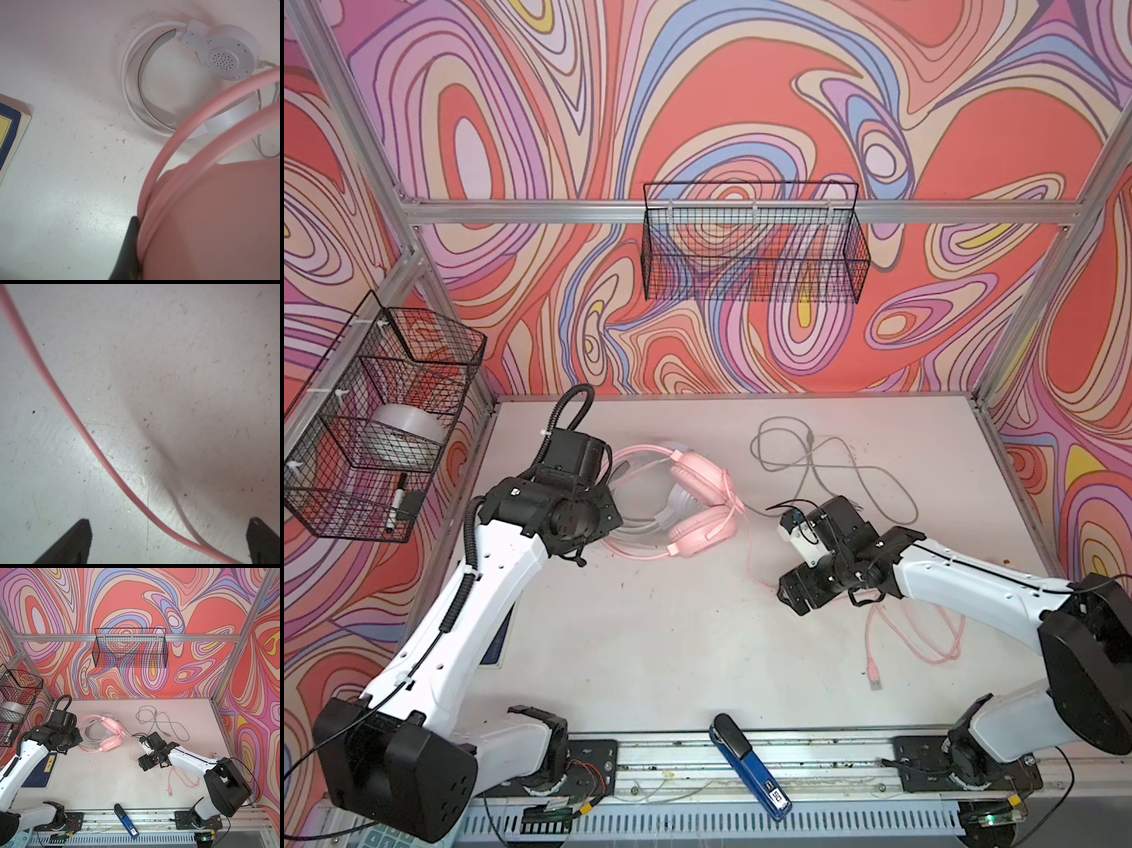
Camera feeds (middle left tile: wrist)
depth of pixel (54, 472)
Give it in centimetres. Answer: around 17.3 cm
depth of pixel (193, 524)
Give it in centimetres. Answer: around 13.5 cm
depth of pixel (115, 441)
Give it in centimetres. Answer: around 15.3 cm
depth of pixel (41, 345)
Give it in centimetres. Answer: around 17.3 cm
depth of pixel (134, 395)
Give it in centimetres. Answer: around 14.7 cm
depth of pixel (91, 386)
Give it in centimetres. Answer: around 15.9 cm
